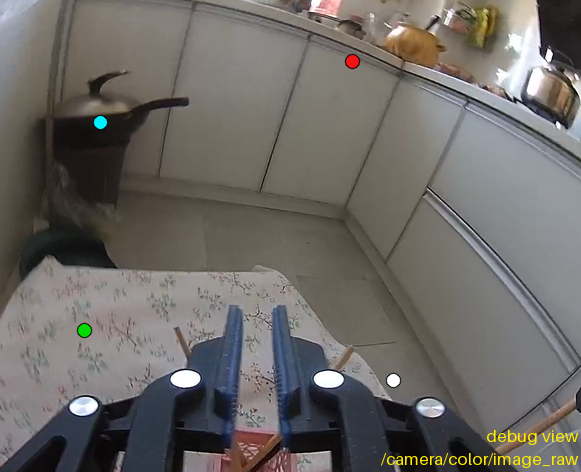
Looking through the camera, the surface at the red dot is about 1067mm away.
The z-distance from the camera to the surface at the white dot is 844mm.
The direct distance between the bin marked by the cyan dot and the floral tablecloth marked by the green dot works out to 546mm.
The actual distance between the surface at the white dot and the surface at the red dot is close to 1067mm.
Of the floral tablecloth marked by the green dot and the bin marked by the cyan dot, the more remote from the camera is the bin.
